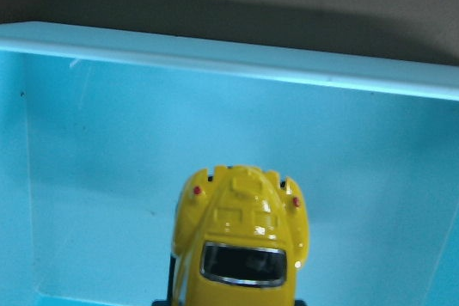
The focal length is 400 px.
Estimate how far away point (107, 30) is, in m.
0.23
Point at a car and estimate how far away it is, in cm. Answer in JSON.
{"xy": [241, 241], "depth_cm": 12.2}
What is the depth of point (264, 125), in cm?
25.1
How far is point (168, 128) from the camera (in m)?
0.26
